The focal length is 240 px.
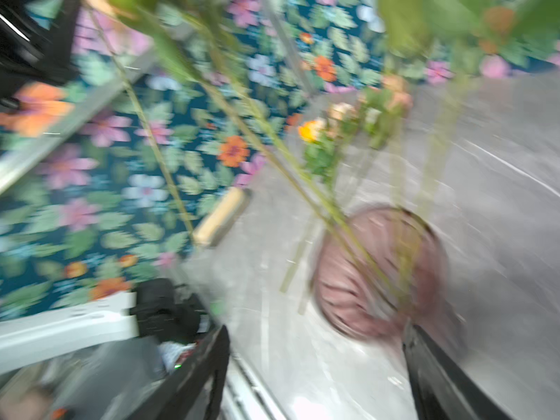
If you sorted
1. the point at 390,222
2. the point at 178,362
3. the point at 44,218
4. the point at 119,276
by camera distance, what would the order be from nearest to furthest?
1. the point at 390,222
2. the point at 178,362
3. the point at 44,218
4. the point at 119,276

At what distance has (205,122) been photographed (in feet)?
2.457

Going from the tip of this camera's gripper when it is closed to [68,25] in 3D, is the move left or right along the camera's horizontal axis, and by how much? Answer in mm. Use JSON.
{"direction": "left", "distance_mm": 225}

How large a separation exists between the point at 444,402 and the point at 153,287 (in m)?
0.499

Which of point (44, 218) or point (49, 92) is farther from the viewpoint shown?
point (44, 218)

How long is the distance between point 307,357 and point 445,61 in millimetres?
653

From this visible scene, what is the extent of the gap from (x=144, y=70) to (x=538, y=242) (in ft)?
2.752

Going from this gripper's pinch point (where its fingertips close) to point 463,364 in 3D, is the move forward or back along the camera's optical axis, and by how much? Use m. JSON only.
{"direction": "forward", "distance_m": 0.158}

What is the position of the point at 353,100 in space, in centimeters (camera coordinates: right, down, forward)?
(23.3, -32.1, 70.6)

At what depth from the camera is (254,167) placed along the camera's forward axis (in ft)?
2.875

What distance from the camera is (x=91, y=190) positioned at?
0.656 m

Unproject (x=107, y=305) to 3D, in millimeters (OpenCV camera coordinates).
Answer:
(-276, 144, 427)

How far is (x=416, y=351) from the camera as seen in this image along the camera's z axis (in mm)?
80

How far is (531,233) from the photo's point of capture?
0.893 feet

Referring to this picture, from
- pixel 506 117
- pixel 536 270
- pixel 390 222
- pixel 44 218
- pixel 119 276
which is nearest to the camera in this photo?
pixel 390 222

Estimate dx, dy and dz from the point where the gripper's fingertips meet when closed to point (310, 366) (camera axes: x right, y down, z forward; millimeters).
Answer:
(36, 174, 266)

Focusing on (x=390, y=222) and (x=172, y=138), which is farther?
(x=172, y=138)

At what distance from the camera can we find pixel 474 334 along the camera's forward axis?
0.850ft

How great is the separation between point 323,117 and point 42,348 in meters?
0.639

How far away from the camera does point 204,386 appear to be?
83mm

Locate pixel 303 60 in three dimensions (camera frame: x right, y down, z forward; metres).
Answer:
(0.086, -0.483, 0.798)

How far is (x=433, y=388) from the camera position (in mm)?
69

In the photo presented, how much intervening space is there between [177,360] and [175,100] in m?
0.602

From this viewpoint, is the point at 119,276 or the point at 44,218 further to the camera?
the point at 119,276

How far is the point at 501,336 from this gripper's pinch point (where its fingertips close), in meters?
0.299

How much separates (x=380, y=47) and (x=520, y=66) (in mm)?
309

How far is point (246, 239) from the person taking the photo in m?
0.626
